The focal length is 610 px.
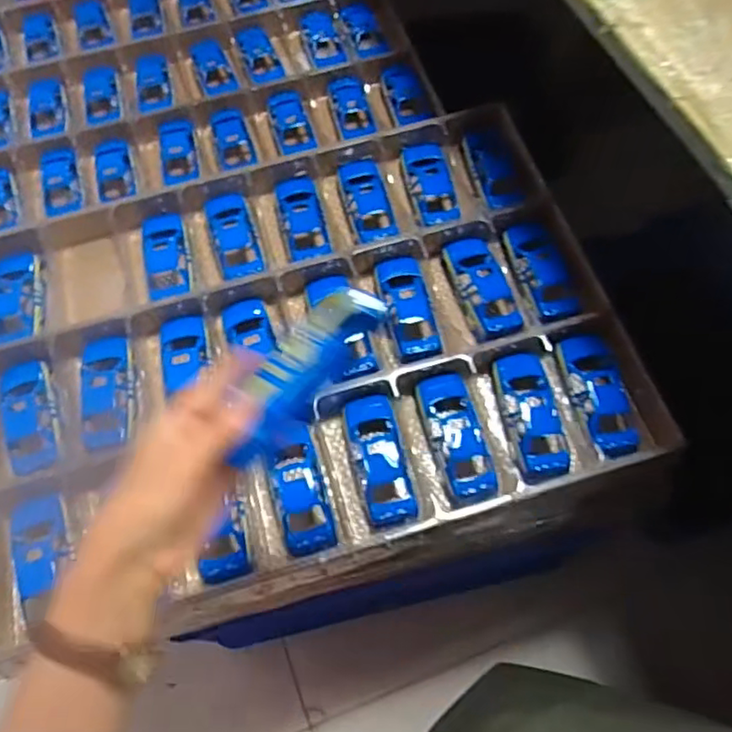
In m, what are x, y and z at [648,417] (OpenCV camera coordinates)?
(0.280, 0.051, 0.605)

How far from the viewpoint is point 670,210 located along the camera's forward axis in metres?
1.061

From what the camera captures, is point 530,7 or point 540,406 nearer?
point 540,406

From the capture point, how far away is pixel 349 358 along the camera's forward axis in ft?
2.075

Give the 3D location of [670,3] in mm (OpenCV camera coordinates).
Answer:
(232, -275, 464)

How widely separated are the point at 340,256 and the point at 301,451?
0.213 metres

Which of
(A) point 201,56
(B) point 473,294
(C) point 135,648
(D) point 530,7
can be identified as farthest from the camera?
(D) point 530,7

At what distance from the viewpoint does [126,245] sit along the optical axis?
71.5 centimetres

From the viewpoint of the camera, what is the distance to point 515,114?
1350 mm

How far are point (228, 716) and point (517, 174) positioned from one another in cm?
85.9

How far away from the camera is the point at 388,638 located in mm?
951

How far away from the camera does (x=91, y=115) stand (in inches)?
34.20

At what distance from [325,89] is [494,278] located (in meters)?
0.415

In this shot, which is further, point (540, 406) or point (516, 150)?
point (516, 150)

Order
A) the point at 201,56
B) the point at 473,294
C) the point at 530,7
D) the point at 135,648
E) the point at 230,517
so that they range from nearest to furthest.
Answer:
the point at 135,648, the point at 230,517, the point at 473,294, the point at 201,56, the point at 530,7

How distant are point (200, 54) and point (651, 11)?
0.670 meters

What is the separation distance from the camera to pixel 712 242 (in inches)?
38.61

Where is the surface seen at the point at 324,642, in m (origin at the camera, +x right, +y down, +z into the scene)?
(-0.065, 0.431, 0.953)

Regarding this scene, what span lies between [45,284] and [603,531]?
82.1cm

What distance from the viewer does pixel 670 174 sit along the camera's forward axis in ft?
3.462

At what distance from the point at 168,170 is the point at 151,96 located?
0.471 ft

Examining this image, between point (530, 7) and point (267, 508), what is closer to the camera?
point (267, 508)

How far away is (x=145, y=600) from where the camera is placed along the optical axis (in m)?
0.313
